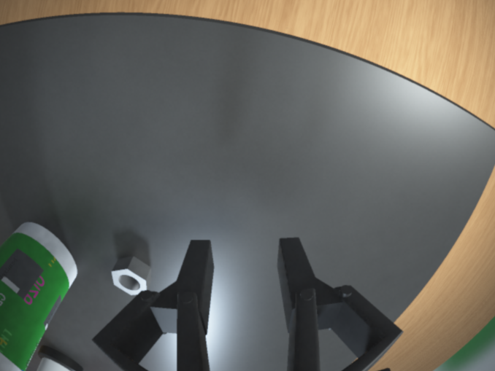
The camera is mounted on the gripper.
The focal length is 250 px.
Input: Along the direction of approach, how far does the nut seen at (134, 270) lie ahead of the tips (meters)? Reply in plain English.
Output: 0.019 m ahead.
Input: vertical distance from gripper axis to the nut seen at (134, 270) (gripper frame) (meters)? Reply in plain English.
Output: Nudge it 0.037 m down.
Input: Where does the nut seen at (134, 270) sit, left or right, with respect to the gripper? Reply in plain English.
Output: That's left.
